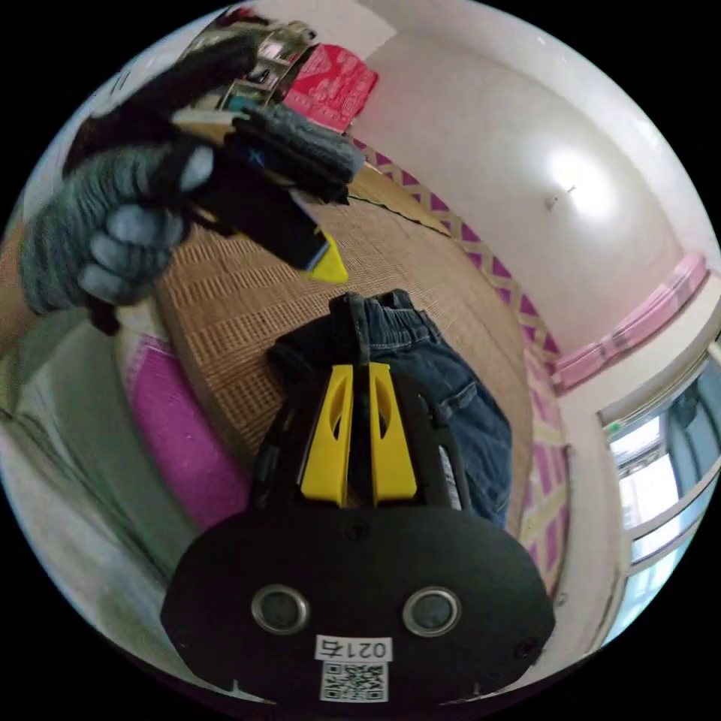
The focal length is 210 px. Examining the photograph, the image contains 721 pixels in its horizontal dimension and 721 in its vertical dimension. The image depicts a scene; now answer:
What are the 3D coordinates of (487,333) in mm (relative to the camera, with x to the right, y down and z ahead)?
(534, -142, 812)

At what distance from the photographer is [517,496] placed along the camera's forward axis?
0.411 meters

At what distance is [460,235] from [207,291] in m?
2.511

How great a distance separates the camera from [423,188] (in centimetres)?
186.9

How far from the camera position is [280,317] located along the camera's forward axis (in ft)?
0.896

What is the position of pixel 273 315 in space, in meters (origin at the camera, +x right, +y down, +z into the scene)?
(-0.123, -0.069, 0.267)

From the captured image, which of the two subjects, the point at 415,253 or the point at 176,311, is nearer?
the point at 176,311

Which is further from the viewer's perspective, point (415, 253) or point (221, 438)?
point (415, 253)

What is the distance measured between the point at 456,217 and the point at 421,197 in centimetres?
47.1

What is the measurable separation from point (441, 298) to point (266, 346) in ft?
1.923

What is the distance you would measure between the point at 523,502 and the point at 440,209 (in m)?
2.644

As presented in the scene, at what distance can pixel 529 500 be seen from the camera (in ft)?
1.450

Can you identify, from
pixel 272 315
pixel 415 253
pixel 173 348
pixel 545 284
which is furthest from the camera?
pixel 545 284

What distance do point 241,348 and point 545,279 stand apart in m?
2.684

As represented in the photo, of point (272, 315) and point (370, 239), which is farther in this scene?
point (370, 239)

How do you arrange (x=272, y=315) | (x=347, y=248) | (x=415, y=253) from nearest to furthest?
1. (x=272, y=315)
2. (x=347, y=248)
3. (x=415, y=253)

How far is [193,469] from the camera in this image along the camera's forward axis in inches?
6.00

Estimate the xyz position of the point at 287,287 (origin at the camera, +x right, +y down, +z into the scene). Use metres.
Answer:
(-0.118, -0.123, 0.302)

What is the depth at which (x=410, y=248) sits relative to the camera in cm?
73.2

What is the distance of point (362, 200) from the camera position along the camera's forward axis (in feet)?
2.421

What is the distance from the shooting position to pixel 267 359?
239 millimetres

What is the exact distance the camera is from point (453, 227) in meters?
1.922

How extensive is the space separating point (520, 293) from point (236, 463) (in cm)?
264.3
